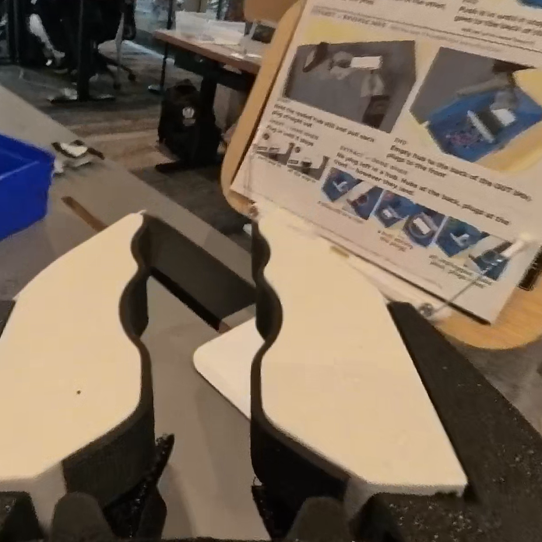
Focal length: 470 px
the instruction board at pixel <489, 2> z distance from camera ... 40 centimeters
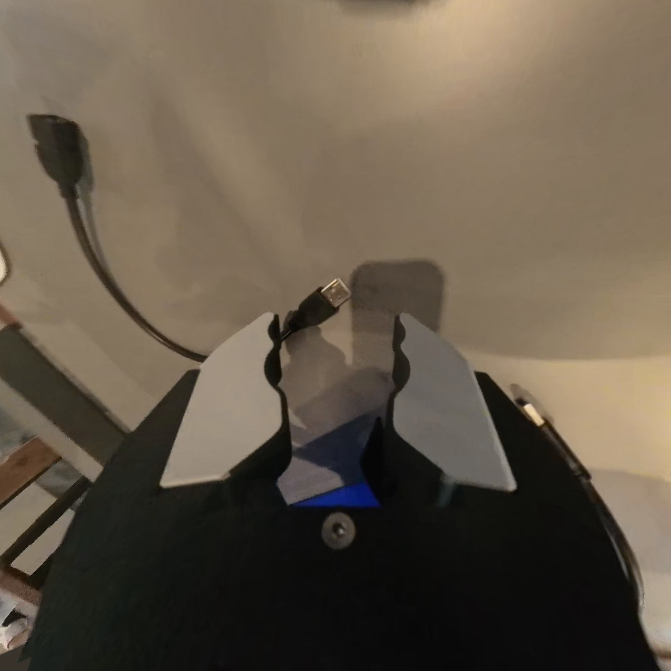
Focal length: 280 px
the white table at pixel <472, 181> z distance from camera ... 12 centimeters
